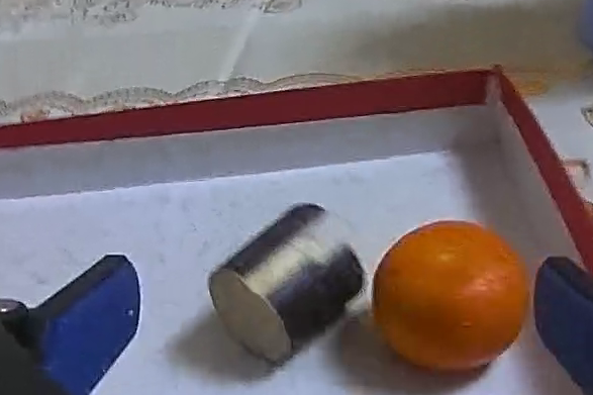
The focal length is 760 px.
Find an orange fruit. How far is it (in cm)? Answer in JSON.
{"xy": [450, 284], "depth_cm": 19.2}
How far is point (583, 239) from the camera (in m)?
0.205
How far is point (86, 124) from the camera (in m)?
0.305
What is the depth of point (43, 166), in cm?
30.8
